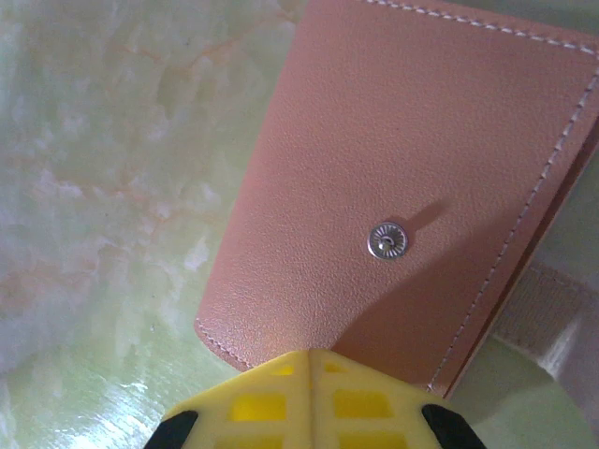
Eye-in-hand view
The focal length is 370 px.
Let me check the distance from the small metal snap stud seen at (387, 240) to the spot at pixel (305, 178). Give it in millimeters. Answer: 26 mm
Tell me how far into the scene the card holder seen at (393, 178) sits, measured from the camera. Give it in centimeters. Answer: 8.5 cm
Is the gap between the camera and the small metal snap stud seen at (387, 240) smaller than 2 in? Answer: no
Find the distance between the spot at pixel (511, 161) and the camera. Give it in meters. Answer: 0.075 m
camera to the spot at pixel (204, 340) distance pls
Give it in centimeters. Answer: 11.2 cm
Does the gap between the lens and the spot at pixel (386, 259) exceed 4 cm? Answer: yes
